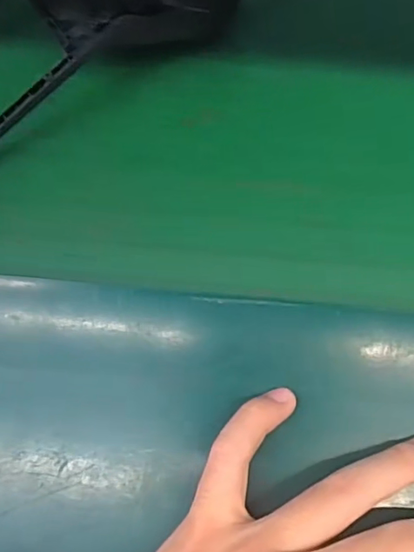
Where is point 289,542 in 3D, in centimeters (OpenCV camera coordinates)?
(2.8, 9.2, 17.9)

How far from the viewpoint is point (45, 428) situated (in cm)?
22.4

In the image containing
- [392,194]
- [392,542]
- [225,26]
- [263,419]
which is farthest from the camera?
[225,26]

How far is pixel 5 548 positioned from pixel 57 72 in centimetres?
20.8

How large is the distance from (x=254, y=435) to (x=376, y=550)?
57 millimetres

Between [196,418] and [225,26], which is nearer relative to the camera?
[196,418]

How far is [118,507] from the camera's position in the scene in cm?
21.4

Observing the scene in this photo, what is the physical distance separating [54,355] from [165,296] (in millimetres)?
54

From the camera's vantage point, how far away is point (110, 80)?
301mm

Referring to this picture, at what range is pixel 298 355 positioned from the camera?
226 millimetres

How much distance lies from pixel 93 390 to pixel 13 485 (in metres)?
0.050

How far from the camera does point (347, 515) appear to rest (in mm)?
187

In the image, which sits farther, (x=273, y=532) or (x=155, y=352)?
(x=155, y=352)

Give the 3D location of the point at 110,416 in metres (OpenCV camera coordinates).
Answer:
(-0.041, 0.060, 0.223)

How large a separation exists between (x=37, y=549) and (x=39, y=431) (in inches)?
1.83

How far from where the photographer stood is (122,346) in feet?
0.755

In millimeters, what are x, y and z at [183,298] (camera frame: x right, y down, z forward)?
(-10, 10, 237)

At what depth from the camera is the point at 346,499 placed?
0.189 m

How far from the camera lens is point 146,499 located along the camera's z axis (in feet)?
0.704

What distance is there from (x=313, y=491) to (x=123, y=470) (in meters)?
0.078

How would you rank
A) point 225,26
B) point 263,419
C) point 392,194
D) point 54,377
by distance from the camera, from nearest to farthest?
point 263,419 < point 54,377 < point 392,194 < point 225,26

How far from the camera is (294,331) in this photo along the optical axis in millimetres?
227

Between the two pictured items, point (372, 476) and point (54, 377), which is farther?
point (54, 377)
